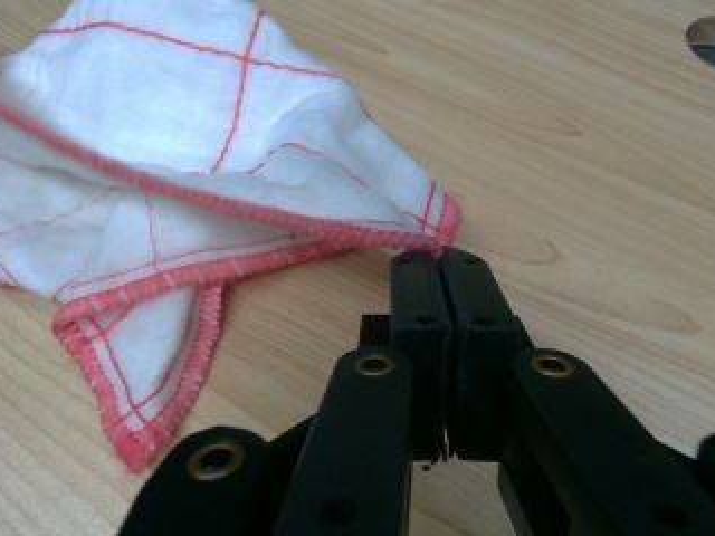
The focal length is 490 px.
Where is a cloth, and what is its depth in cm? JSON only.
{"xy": [155, 161], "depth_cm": 16.5}
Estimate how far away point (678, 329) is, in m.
0.161
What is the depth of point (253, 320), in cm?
16.1
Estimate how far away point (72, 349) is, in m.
0.149
